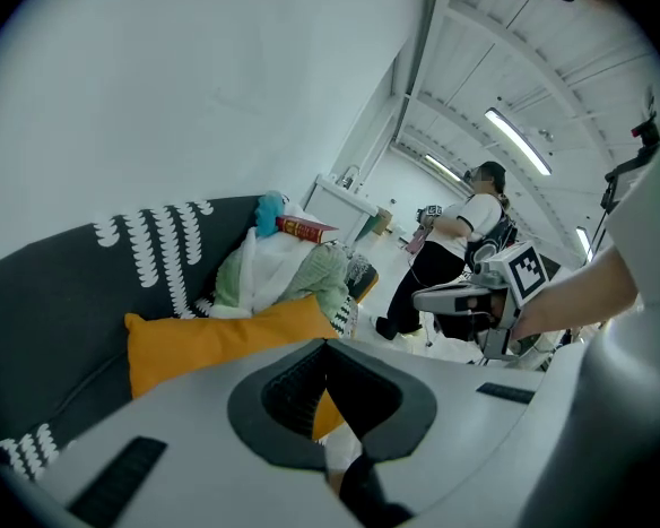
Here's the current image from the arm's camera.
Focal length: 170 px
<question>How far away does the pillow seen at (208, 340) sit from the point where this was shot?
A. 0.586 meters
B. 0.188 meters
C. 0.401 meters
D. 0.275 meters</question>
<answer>D</answer>
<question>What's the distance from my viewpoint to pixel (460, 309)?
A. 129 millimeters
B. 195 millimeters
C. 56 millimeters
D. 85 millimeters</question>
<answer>B</answer>
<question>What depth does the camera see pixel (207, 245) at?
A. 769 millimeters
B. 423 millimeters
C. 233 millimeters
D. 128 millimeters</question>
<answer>B</answer>
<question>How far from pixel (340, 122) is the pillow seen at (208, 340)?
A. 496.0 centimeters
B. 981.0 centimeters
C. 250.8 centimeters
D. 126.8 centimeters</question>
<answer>D</answer>
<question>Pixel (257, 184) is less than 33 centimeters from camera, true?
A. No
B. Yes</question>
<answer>A</answer>
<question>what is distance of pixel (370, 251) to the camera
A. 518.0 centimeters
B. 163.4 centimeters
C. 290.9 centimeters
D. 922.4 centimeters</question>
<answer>C</answer>
